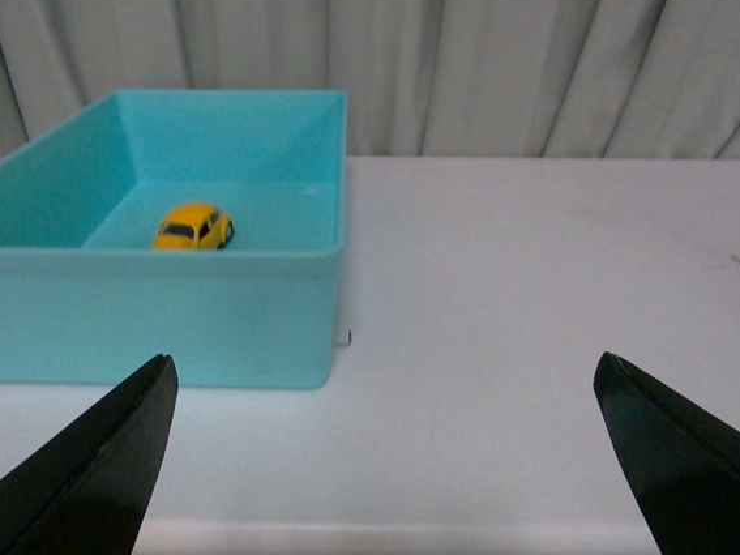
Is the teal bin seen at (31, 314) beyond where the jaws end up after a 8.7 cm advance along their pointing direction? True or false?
True
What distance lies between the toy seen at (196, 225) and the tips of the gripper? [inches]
13 in
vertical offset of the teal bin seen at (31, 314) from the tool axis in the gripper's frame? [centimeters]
Down: 10 cm
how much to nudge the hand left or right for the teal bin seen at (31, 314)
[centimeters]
Left: 17 cm
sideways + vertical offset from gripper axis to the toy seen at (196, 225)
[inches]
Left: 5 in, then down: 5 in
